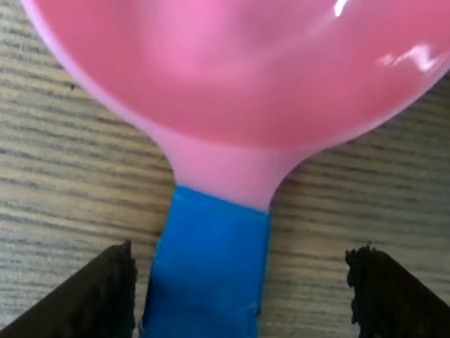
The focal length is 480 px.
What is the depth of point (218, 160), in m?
0.080
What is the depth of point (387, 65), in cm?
8.7
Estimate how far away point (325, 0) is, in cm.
9.9
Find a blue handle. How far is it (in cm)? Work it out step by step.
Location: (209, 266)
Endpoints: (151, 276), (261, 294)
Apparent size = √((261 − 151)² + (294 − 276)²) = 111 px
True size ≈ 2.0 cm
Distance from the camera = focal length × true size / apparent size = 480 × 2.0 / 111 = 8.6 cm
